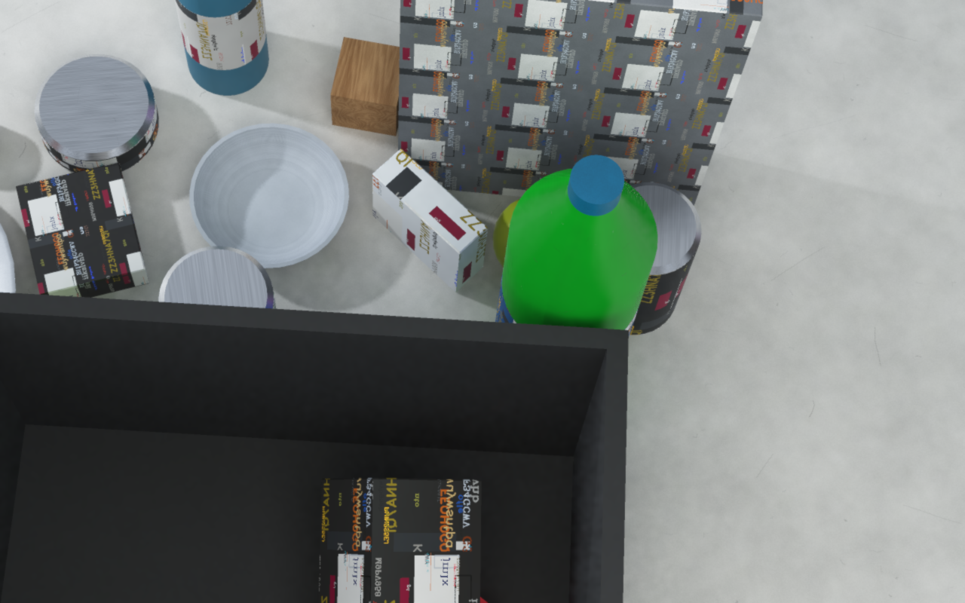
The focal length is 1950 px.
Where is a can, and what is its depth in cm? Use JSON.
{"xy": [96, 113], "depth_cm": 138.0}
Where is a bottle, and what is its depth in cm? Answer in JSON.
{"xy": [578, 250], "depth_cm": 110.6}
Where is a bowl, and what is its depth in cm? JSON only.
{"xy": [270, 194], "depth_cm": 139.8}
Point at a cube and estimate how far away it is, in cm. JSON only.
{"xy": [366, 87], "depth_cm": 138.4}
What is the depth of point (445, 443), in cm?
132.4
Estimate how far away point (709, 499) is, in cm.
133.5
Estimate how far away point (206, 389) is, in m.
1.240
